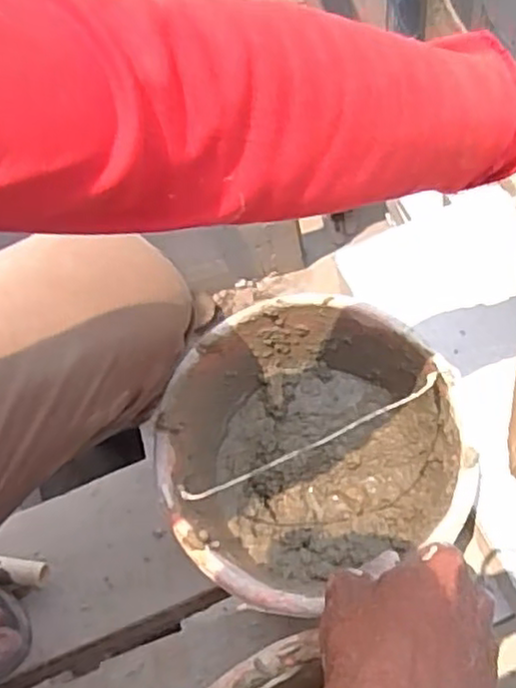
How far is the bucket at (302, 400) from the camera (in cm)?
59.6
